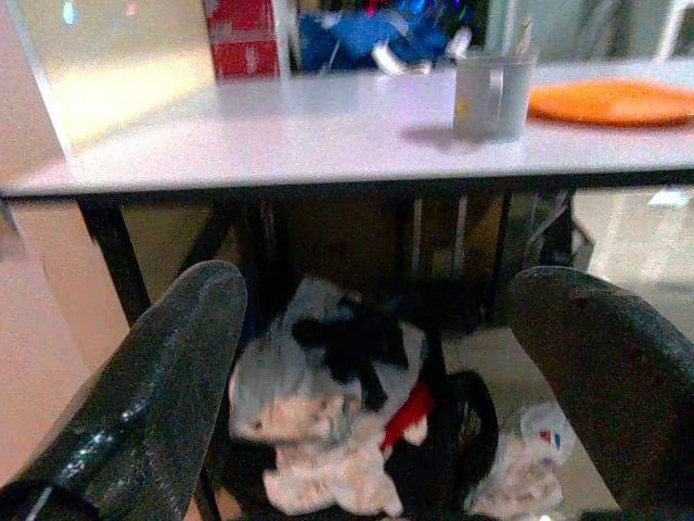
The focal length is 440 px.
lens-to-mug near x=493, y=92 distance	43cm
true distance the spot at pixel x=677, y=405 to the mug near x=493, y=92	42cm
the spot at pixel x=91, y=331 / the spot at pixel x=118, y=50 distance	39cm
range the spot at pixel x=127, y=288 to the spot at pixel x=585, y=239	120cm
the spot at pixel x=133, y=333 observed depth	7cm
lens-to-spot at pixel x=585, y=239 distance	124cm
